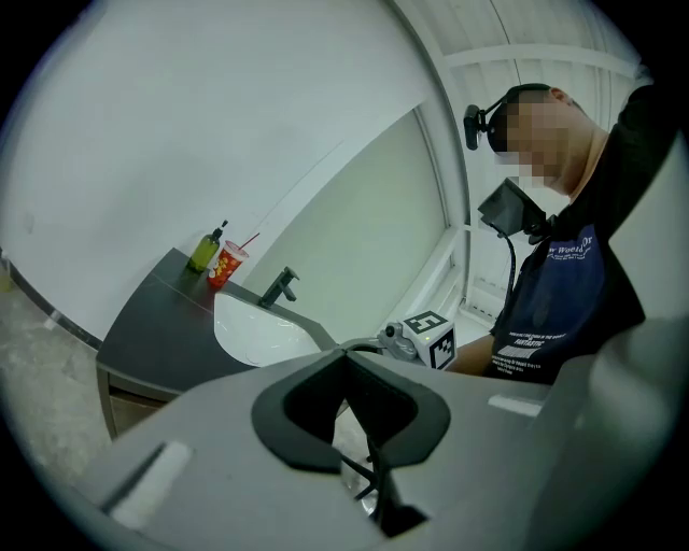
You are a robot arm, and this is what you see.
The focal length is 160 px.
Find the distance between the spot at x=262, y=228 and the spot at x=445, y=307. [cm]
369.6
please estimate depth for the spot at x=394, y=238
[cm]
134.8
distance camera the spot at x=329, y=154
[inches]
24.8
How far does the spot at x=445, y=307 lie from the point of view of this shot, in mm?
3105
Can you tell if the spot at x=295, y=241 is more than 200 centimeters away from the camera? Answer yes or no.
no
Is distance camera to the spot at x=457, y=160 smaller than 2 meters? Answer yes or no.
yes
